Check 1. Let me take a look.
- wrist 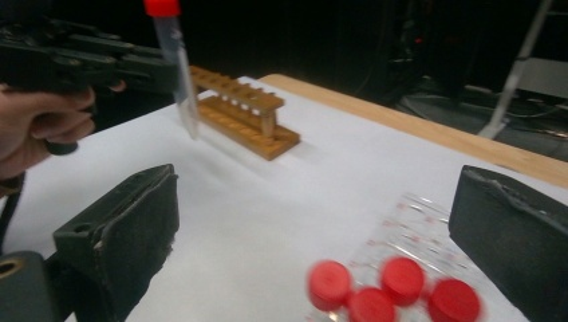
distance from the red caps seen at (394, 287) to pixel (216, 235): 227 mm
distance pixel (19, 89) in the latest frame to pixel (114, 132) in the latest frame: 335 mm
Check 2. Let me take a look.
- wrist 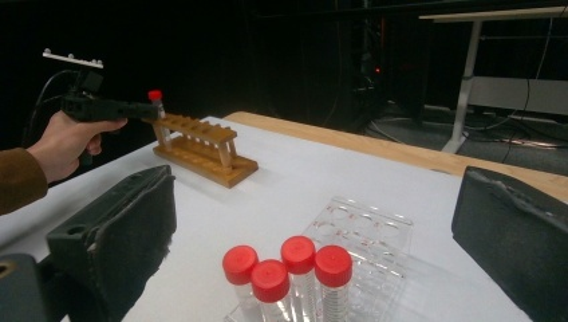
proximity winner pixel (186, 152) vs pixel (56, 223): Pixel (56, 223)
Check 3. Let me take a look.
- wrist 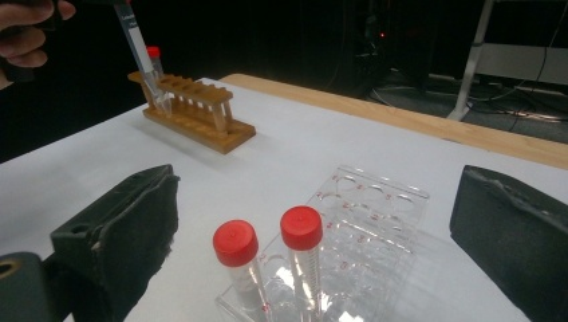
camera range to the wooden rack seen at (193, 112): 523 mm
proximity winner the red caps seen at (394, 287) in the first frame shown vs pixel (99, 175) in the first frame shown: The red caps seen at (394, 287) in the first frame shown
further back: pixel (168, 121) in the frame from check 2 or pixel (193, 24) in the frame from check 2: Pixel (193, 24) in the frame from check 2
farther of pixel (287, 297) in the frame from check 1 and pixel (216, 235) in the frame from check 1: Pixel (216, 235) in the frame from check 1
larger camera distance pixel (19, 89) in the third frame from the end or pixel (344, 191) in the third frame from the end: Pixel (344, 191) in the third frame from the end
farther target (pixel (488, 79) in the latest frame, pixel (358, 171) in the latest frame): Pixel (488, 79) in the latest frame
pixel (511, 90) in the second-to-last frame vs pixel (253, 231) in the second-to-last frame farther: Pixel (511, 90) in the second-to-last frame
